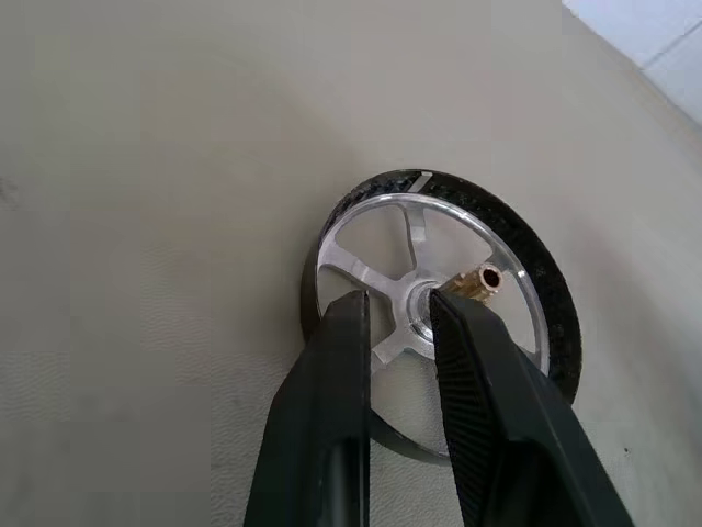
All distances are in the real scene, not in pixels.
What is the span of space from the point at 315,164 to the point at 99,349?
8.5 centimetres

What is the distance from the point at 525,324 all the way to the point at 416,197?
60 mm

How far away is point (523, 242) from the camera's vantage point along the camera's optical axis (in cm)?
15.4

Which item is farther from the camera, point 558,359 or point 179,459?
point 558,359

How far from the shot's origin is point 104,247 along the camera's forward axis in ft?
0.313

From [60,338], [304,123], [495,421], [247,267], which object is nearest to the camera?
[495,421]

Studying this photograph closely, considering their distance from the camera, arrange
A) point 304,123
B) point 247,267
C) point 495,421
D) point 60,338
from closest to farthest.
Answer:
point 495,421
point 60,338
point 247,267
point 304,123

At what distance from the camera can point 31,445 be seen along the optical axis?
0.074 m

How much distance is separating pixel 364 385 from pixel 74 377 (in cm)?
5.8

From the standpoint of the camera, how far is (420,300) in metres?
0.129

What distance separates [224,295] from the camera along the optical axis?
10.5 cm

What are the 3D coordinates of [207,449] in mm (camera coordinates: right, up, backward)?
(-29, -37, -88)

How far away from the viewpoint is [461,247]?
151 millimetres

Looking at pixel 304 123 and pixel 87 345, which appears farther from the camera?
pixel 304 123

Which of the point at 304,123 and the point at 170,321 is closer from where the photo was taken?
the point at 170,321

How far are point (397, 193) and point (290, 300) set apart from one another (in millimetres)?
54

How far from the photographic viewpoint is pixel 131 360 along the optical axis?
88 millimetres

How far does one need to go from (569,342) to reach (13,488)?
0.151m

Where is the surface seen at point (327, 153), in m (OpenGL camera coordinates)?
(-0.008, 0.039, -0.148)

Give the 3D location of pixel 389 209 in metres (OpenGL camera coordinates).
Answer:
(0.013, 0.019, -0.145)

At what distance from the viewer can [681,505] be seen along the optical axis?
16.2 centimetres

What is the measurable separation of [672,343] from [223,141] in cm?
24.0

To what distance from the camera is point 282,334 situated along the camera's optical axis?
0.354 ft
